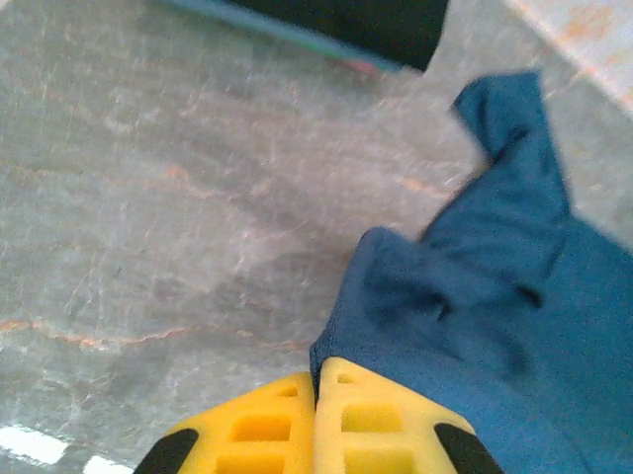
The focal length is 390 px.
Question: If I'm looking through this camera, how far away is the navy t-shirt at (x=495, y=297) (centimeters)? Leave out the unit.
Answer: 40.6

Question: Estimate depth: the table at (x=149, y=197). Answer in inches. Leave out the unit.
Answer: 12.6

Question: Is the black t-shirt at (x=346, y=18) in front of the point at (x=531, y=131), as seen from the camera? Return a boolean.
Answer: true

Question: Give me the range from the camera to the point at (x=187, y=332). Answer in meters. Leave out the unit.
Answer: 0.316

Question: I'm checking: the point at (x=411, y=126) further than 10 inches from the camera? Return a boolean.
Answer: true

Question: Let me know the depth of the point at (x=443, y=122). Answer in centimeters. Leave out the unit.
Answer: 44.0

